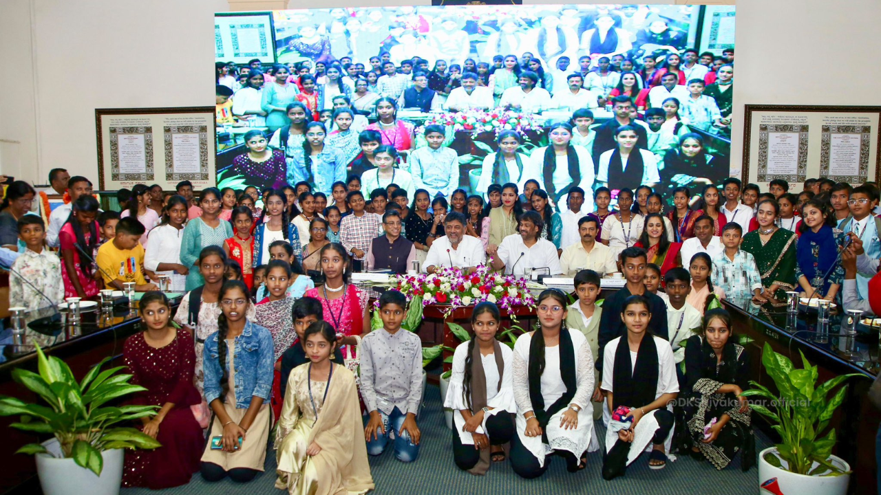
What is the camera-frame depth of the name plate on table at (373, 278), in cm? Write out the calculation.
Opposite edges: (350, 278), (389, 277)
Actual size parallel to the image plane ≈ 29.5 cm
Apparent size = √((389 − 350)² + (278 − 277)²) = 39 px
Focal length ≈ 620 px
Distance from the camera = focal length × actual size / apparent size = 620 × 29.5 / 39 = 469.0 cm
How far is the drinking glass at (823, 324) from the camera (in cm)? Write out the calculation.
Opposite edges: (824, 299), (821, 343)
Actual size parallel to the image plane ≈ 24.8 cm
Apparent size = √((824 − 821)² + (343 − 299)²) = 44 px
Distance from the camera = focal length × actual size / apparent size = 620 × 24.8 / 44 = 349.5 cm
